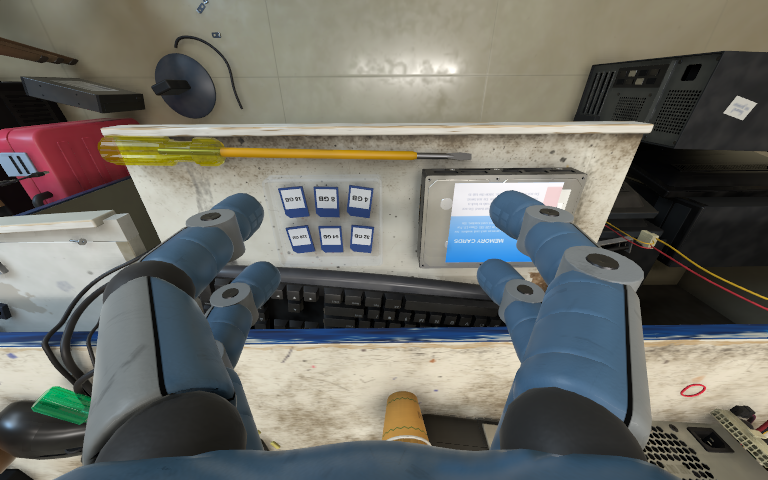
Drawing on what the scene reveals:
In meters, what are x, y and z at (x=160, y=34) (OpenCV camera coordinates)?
(-0.603, -0.554, 0.741)

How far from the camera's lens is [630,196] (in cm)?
66.7

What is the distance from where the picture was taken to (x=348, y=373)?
0.269 meters

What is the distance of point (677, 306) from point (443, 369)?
1335 millimetres

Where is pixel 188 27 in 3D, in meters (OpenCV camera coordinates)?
(-0.522, -0.568, 0.734)

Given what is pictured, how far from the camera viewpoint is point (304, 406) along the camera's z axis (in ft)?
0.968

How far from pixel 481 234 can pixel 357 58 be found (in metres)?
0.730

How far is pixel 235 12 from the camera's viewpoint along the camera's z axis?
719 mm

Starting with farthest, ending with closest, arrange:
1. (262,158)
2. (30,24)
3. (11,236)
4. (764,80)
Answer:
(30,24)
(764,80)
(11,236)
(262,158)

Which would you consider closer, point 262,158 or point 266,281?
point 266,281

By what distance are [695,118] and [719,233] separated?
0.319 m

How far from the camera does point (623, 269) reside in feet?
0.229

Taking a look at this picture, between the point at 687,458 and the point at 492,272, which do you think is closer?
the point at 492,272

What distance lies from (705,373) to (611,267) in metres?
0.355

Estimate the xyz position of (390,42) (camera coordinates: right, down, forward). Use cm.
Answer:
(1.8, -54.2, 75.3)

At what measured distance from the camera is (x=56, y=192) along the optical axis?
25.28 inches

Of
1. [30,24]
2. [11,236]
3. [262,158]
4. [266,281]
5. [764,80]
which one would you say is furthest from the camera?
[30,24]

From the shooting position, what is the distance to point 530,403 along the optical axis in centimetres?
4.3

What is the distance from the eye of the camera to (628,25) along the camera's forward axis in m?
0.740

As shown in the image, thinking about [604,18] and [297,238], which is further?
[604,18]

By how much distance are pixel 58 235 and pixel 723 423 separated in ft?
2.405

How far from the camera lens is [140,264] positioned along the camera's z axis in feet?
0.240

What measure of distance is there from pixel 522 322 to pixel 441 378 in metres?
0.198
